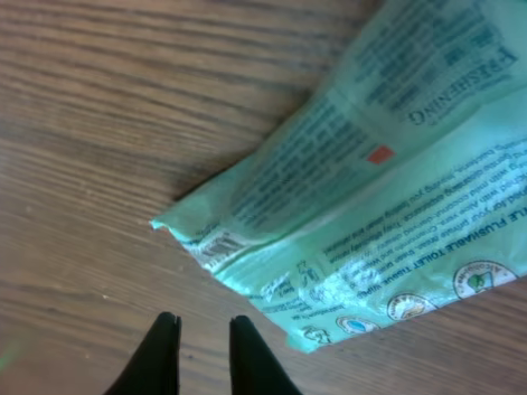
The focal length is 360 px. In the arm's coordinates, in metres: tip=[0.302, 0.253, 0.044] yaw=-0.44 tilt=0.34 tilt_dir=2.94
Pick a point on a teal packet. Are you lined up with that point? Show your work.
Teal packet: pixel (370, 241)
Going straight down, the gripper lands at: (259, 229)
Error right in the picture ≈ 0.035 m
Error up in the picture ≈ 0.021 m (measured parallel to the ground, though from here the point appears below the landing spot)
Picture right, in the arm's axes = (cos(yaw), sin(yaw)) = (cos(-0.44), sin(-0.44)) = (0.905, -0.426)
Picture up, in the arm's axes = (-sin(yaw), cos(yaw)) = (0.426, 0.905)
Move = error right × picture right + error up × picture up = 0.035 × (0.905, -0.426) + 0.021 × (0.426, 0.905) = (0.041, 0.004) m
New position = tip + move = (0.302, 0.253) + (0.041, 0.004) = (0.343, 0.257) m
Distance to move = √(0.041² + 0.004²) = 0.041 m
Lined up (within 0.02 m)? 0.041 ≥ 0.02, so no
